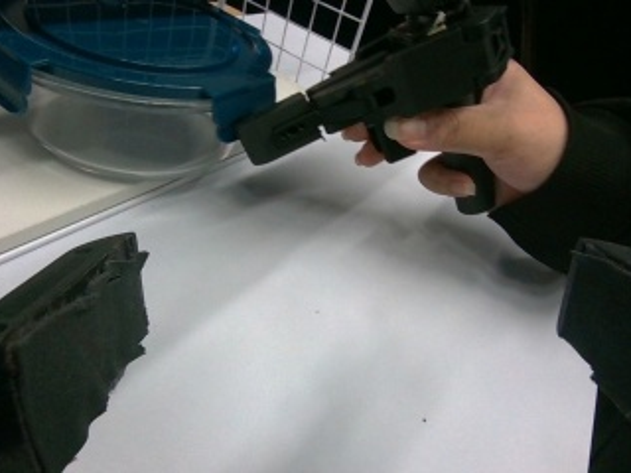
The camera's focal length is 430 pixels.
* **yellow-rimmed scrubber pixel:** yellow-rimmed scrubber not found
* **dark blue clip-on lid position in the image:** column 119, row 40
